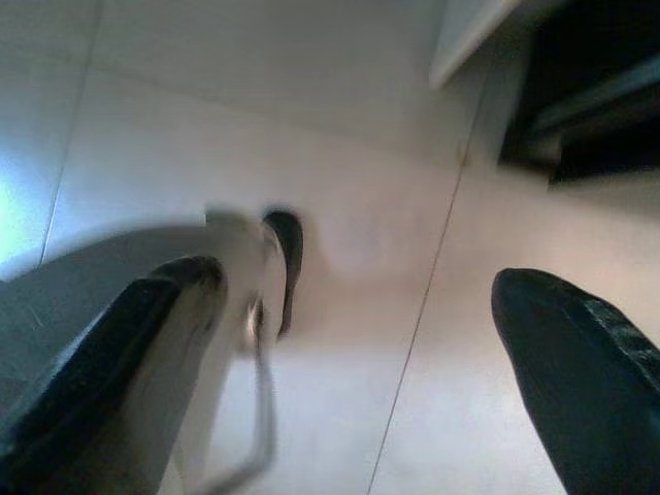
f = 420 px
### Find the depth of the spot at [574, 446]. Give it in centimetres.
7.3 centimetres or so.

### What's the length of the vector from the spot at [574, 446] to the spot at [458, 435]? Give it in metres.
Estimated: 0.670 metres.

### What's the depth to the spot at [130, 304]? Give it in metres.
Depth: 0.070 metres.

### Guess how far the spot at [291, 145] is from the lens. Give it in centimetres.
Around 61.6 centimetres.

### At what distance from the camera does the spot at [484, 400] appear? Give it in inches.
Estimated at 25.9 inches.

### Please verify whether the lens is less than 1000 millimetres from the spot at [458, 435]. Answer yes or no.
Yes.

